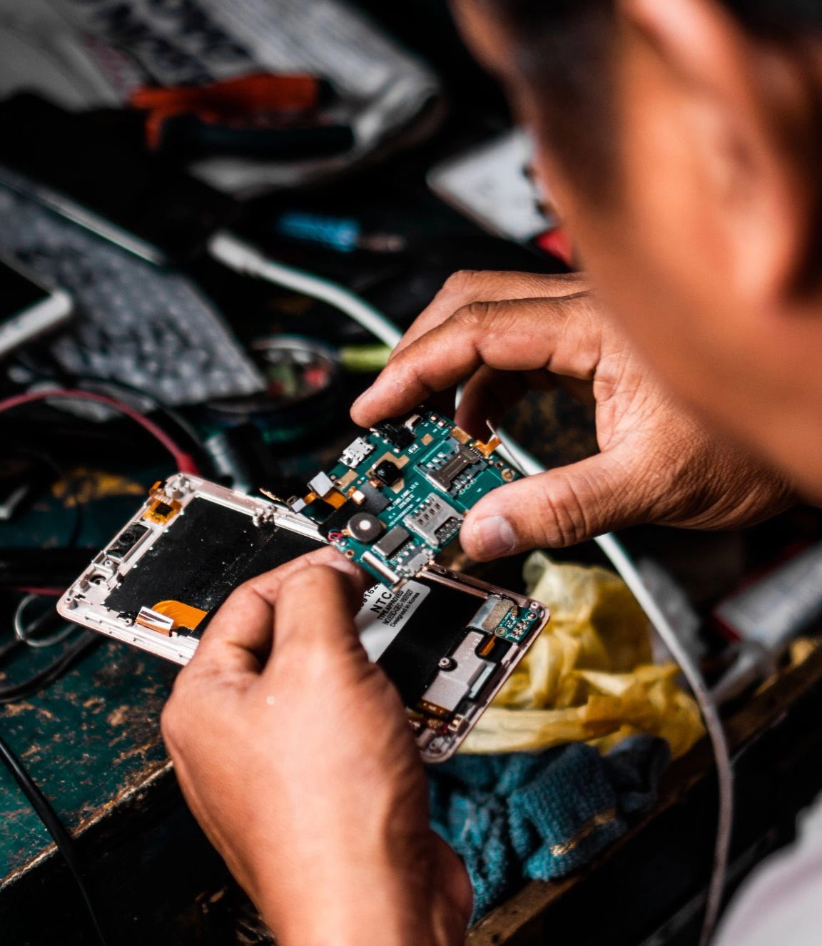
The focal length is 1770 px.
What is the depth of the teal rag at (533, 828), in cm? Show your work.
Edge pixels: (442, 838), (667, 745)
Actual size parallel to the image plane: about 9.1 cm
Size in pixels = sqrt((667 - 442)^2 + (838 - 745)^2) = 243 px
Depth = focal length * actual size / size in pixels = 1770 * 9.1 / 243 = 66.3 cm
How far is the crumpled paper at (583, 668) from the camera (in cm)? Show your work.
Edge pixels: (468, 734), (704, 733)
Actual size parallel to the image plane: about 9.5 cm
Size in pixels = sqrt((704 - 468)^2 + (734 - 733)^2) = 236 px
Depth = focal length * actual size / size in pixels = 1770 * 9.5 / 236 = 71.2 cm
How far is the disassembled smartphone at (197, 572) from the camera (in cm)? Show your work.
Edge pixels: (113, 538), (499, 689)
Actual size parallel to the image plane: about 14.6 cm
Size in pixels = sqrt((499 - 113)^2 + (689 - 538)^2) = 414 px
Depth = focal length * actual size / size in pixels = 1770 * 14.6 / 414 = 62.4 cm
